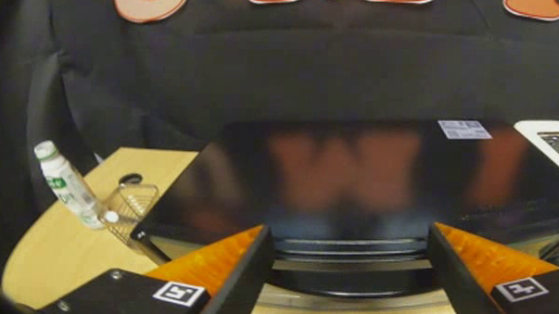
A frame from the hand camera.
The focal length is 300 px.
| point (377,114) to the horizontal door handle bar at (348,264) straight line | 517 millimetres |
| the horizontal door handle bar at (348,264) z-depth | 163 millimetres |
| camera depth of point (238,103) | 684 millimetres |
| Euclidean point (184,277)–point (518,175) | 255 millimetres |
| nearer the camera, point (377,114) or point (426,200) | Point (426,200) |
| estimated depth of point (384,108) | 605 millimetres |
